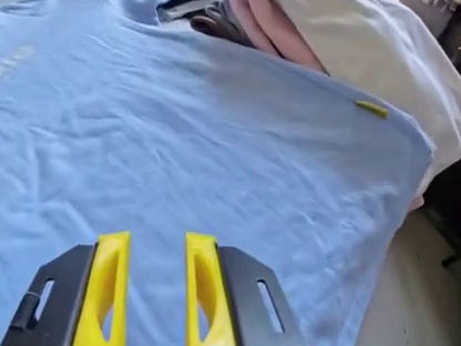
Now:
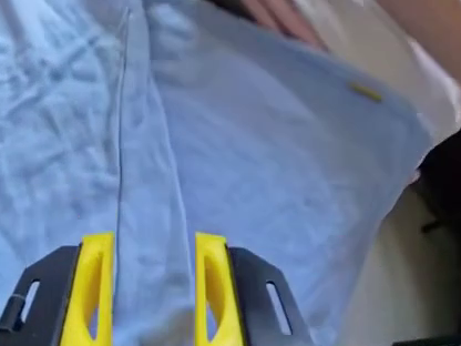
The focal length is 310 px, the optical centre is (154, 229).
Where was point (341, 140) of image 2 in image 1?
[348, 159]
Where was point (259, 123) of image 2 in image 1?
[269, 146]
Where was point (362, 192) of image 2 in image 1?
[371, 207]
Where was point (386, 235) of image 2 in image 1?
[409, 265]
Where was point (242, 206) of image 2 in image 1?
[253, 220]
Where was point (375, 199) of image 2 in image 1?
[384, 213]
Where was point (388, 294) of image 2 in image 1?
[413, 325]
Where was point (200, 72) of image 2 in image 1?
[213, 103]
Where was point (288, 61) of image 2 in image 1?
[295, 90]
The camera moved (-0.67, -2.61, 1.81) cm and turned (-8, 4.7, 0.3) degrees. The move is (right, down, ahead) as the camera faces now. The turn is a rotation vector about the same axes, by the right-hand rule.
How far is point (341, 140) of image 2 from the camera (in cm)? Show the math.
Same point in image 1: (348, 159)
Lens distortion: too large to triangulate
Depth by eye ≈ 27.1 cm
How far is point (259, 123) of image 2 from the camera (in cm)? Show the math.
Same point in image 1: (269, 146)
Lens distortion: too large to triangulate
Depth by eye ≈ 26.8 cm
